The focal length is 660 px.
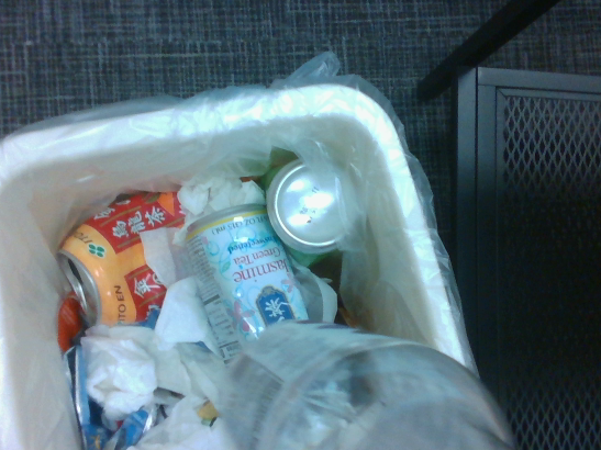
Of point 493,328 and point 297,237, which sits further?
point 493,328

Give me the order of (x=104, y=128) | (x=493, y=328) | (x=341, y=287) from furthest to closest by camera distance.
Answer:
(x=493, y=328) > (x=341, y=287) > (x=104, y=128)

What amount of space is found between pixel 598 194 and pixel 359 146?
1.205ft

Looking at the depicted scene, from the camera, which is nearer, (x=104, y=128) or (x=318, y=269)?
(x=104, y=128)

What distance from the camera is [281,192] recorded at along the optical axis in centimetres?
36.7

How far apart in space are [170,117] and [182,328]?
0.499 ft

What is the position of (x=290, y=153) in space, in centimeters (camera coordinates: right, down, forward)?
(-0.6, -4.1, 38.0)

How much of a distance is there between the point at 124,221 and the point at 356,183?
15.4 cm

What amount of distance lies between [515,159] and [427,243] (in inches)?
12.52

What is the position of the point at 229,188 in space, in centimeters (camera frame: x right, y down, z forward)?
(-4.4, -2.3, 41.3)

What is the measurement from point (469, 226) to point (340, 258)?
232mm

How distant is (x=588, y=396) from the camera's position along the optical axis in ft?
1.978

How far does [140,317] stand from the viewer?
0.417 m

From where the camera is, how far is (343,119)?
33.1 centimetres

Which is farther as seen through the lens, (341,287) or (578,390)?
(578,390)

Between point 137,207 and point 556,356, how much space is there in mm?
394

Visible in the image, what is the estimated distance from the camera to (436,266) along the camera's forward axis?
32.8 centimetres

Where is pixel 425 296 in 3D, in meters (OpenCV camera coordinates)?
(0.061, 0.035, 0.327)

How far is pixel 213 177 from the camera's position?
1.330 feet

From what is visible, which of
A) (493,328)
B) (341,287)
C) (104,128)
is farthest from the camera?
(493,328)

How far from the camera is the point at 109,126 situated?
30.8cm

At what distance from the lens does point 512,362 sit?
1.943 feet

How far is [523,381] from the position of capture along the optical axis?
593 millimetres
